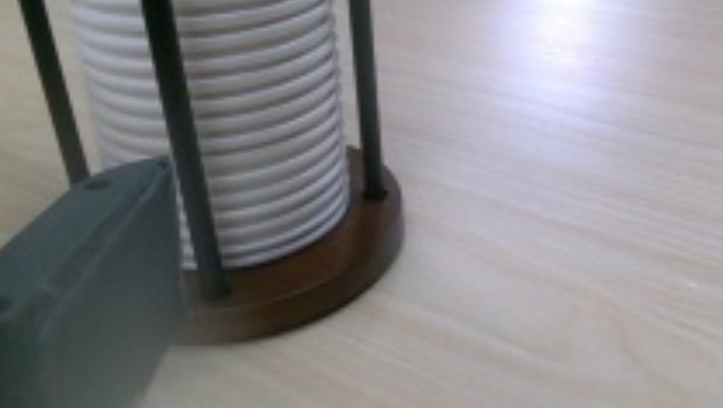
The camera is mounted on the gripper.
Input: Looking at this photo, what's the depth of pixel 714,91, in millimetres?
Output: Its depth is about 323 millimetres.
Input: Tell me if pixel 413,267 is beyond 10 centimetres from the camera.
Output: yes
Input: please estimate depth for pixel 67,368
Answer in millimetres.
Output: Looks like 71 millimetres.
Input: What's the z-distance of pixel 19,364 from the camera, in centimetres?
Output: Somewhere near 6.6 centimetres.
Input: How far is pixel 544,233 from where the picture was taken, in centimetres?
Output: It's roughly 24.0 centimetres from the lens.
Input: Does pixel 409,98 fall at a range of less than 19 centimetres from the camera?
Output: no
